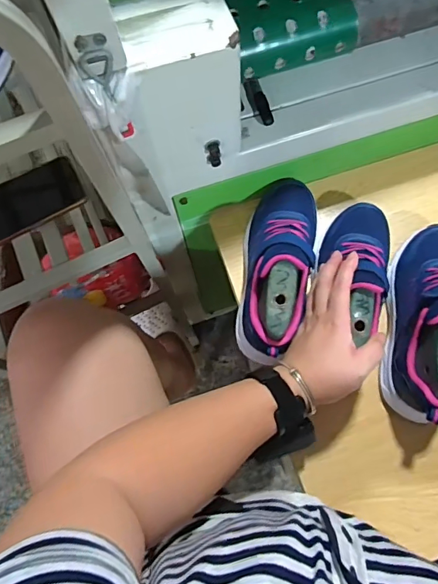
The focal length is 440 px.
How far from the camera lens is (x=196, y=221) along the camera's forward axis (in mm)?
653

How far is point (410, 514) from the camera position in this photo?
524 mm

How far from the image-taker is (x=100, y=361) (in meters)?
0.540

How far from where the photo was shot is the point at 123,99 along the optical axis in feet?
1.174

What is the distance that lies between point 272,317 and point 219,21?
0.975 feet

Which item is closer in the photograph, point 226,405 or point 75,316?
point 226,405

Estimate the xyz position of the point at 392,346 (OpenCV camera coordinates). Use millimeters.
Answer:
(214, 65, 552)

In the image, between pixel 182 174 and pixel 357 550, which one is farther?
pixel 182 174

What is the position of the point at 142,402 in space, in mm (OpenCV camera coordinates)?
(-94, 132, 570)

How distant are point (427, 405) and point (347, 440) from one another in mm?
111

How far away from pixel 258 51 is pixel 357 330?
1.025 ft

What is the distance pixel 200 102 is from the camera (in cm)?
41.4

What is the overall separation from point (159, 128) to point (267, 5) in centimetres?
17.5

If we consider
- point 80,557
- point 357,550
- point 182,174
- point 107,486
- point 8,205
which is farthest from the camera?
point 8,205

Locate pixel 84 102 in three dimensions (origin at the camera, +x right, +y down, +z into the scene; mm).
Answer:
(-114, -162, 360)

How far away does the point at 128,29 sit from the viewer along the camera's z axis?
1.183 ft

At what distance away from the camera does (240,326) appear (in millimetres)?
565

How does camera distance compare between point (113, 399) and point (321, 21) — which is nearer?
point (321, 21)

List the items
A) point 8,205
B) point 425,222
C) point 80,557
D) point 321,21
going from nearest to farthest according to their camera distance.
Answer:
point 80,557 < point 321,21 < point 425,222 < point 8,205

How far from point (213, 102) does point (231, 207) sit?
0.229 meters

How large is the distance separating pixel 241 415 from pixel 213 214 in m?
0.307

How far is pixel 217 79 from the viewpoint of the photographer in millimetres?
391

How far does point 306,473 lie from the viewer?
545mm
